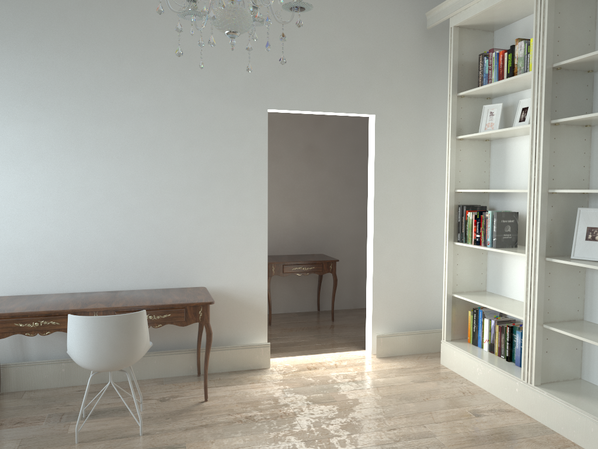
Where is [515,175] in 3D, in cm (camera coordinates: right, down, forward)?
(161, -36, 385)

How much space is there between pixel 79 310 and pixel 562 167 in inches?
119

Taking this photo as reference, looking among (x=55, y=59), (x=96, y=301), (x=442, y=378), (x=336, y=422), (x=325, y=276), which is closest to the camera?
(x=336, y=422)

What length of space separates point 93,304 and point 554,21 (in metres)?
3.27

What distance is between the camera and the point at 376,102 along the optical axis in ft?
13.9

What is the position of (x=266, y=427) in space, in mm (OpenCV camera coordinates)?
(-192, 1182, 3017)

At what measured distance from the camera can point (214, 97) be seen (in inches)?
152

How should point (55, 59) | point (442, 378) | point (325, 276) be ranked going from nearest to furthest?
point (55, 59) → point (442, 378) → point (325, 276)

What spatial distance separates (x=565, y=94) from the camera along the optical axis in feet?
10.2

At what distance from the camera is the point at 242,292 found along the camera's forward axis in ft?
13.2

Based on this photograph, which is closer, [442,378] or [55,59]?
[55,59]

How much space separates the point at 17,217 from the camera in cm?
355

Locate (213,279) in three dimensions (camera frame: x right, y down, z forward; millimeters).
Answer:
(-653, 421, 3955)

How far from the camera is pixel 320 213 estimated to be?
588cm

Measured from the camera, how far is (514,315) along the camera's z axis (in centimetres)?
339

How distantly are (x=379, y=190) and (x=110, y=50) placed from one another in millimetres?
2299

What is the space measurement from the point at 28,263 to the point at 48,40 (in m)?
1.54

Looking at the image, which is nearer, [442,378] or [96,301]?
[96,301]

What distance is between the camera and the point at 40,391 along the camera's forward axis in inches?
139

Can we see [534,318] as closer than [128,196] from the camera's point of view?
Yes

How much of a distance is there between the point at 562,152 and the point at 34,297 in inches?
137

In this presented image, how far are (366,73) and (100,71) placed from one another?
203 centimetres

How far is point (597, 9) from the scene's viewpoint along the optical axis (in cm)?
313
